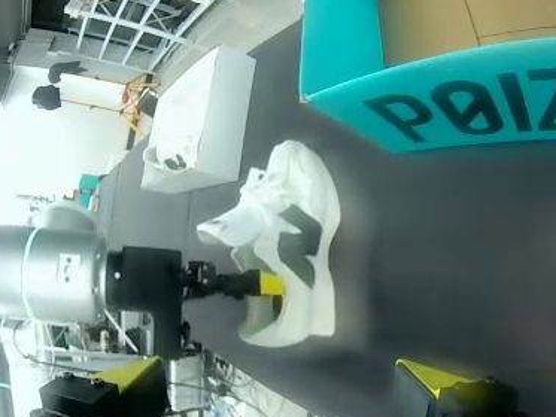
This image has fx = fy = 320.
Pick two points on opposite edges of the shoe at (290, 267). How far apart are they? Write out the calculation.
Physical size ≈ 24.0 cm
Opposite edges: (250, 172), (319, 335)
Size in pixels = √((319 − 250)² + (335 − 172)²) = 177 px
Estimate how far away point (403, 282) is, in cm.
34.3
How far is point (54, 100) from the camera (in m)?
3.279
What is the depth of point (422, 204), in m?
0.328
